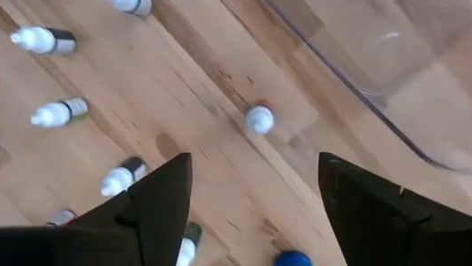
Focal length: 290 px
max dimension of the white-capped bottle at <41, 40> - 5 centimeters
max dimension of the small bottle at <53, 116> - 4 centimeters
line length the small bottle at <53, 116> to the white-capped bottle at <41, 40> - 5 centimeters
